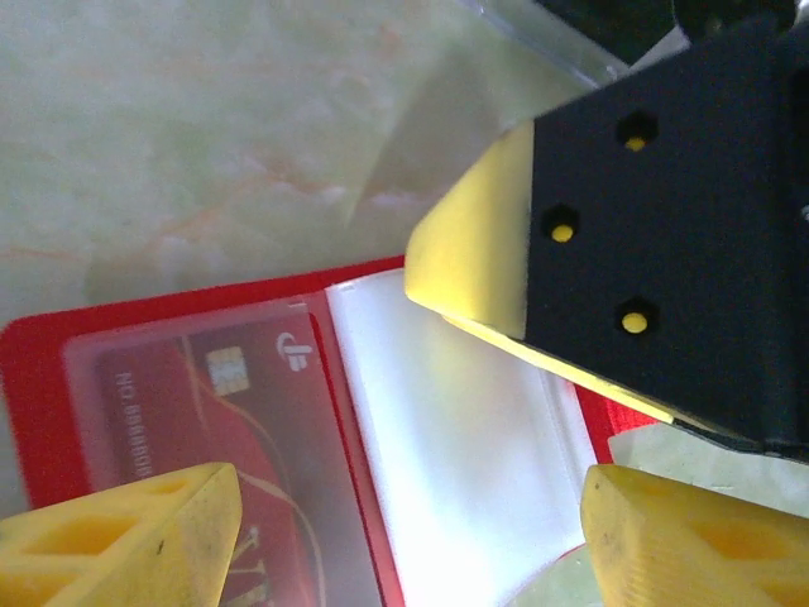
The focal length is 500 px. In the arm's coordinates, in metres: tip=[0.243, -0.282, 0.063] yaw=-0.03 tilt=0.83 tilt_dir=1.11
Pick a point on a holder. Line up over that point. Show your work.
Holder: pixel (38, 367)
Where the gripper would land: (342, 445)
Gap right in the image ≈ -0.072 m
Gap up in the image ≈ 0.017 m
Image right, in the arm's axes = (cos(yaw), sin(yaw)) = (cos(-0.03), sin(-0.03)) = (1.000, -0.030)
Image up, in the arm's axes = (-sin(yaw), cos(yaw)) = (0.030, 1.000)
Move = gap right × image right + gap up × image up = -0.072 × (1.000, -0.030) + 0.017 × (0.030, 1.000) = (-0.071, 0.019) m
Goal = tip + move = (0.243, -0.282) + (-0.071, 0.019) = (0.172, -0.263) m
Distance to move = √((-0.071)² + 0.019²) = 0.073 m
Lined up before the move (within 0.02 m)? 0.073 ≥ 0.02, so no
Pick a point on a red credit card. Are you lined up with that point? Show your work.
Red credit card: pixel (215, 405)
Where the gripper would land: (342, 445)
Gap right in the image ≈ -0.034 m
Gap up in the image ≈ 0.010 m
Image right, in the arm's axes = (cos(yaw), sin(yaw)) = (cos(-0.03), sin(-0.03)) = (1.000, -0.030)
Image up, in the arm's axes = (-sin(yaw), cos(yaw)) = (0.030, 1.000)
Move = gap right × image right + gap up × image up = -0.034 × (1.000, -0.030) + 0.010 × (0.030, 1.000) = (-0.034, 0.011) m
Goal = tip + move = (0.243, -0.282) + (-0.034, 0.011) = (0.209, -0.271) m
Distance to move = √((-0.034)² + 0.011²) = 0.036 m
Lined up (within 0.02 m)? 0.036 ≥ 0.02, so no
